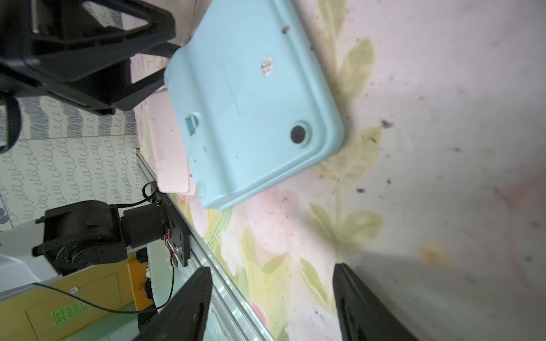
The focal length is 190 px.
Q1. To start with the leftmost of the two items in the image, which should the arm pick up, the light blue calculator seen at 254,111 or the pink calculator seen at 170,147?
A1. The pink calculator

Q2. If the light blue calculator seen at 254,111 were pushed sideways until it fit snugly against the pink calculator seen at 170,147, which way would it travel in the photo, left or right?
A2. Left

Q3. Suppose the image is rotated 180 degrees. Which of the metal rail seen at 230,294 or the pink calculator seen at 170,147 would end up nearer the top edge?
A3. The metal rail

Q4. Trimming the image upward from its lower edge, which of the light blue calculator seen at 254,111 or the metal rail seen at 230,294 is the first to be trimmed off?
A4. The metal rail

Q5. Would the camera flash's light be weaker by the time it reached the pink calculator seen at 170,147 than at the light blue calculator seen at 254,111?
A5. Yes

